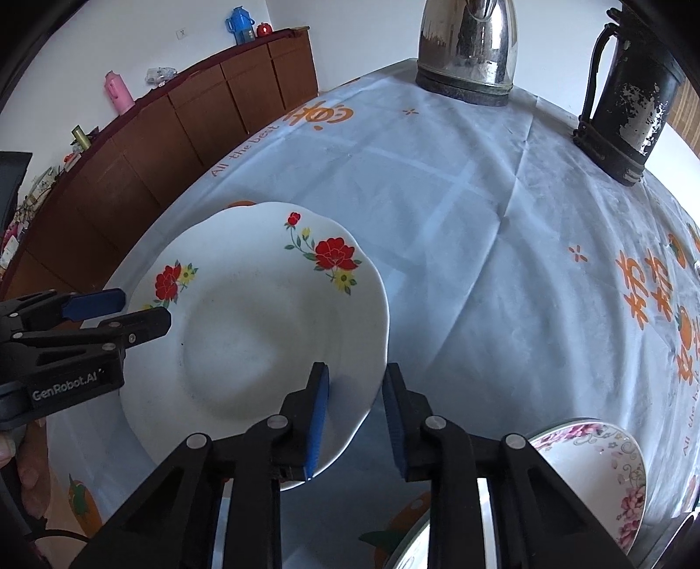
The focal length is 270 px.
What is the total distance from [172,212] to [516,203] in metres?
0.332

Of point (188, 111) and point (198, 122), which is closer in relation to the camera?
point (188, 111)

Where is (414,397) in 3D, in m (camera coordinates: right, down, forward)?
(0.023, 0.035, 0.093)

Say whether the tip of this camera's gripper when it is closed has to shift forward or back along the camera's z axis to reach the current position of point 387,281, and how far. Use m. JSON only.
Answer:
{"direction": "forward", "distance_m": 0.038}

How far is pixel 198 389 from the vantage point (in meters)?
0.142

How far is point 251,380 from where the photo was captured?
14.3 cm

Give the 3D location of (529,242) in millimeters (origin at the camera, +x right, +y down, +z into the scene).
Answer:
(137, -45, 172)

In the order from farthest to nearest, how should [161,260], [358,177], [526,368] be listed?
[358,177]
[161,260]
[526,368]

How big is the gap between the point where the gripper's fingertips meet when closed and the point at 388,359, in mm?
26

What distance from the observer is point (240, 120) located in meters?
1.454

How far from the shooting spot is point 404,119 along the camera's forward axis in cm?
25.7

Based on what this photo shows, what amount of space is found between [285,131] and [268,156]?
0.054 meters

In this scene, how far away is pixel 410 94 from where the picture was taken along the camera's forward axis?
29.4 centimetres

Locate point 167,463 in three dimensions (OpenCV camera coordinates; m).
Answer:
(-0.052, 0.046, 0.052)

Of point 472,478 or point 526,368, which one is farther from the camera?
point 526,368

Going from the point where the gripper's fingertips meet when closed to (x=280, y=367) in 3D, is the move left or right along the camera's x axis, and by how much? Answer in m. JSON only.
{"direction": "left", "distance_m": 0.042}

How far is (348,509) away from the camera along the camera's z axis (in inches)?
4.39

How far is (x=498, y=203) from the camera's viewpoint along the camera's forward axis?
0.190m

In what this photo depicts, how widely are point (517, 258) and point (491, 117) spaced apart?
0.245m

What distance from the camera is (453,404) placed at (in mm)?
132

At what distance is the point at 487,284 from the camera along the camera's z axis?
0.161 metres

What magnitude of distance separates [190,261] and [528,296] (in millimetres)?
237

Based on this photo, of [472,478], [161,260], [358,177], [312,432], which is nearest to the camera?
[472,478]

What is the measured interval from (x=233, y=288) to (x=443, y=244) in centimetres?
14.7

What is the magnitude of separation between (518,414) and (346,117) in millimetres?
333

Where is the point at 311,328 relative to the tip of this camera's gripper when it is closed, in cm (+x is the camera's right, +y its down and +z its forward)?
(-2.5, -2.1, 2.2)
